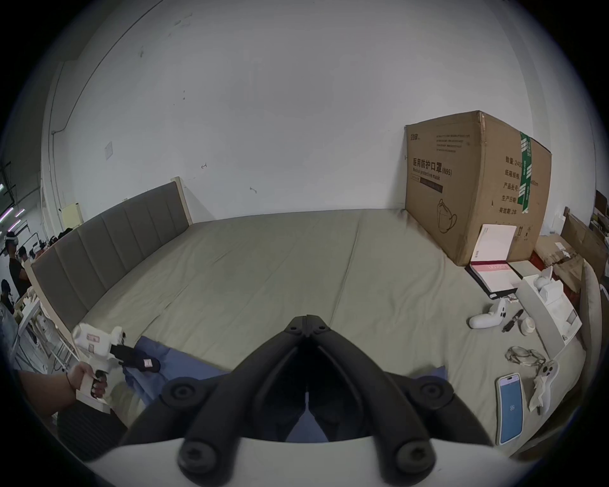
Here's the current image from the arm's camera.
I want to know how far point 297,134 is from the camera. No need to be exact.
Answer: 88 centimeters
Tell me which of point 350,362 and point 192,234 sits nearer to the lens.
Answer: point 350,362
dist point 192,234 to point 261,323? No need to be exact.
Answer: 89 centimeters
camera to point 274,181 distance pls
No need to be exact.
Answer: 103 centimeters
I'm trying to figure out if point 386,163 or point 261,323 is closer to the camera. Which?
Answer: point 261,323
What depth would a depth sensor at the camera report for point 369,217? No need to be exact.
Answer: 88 centimeters
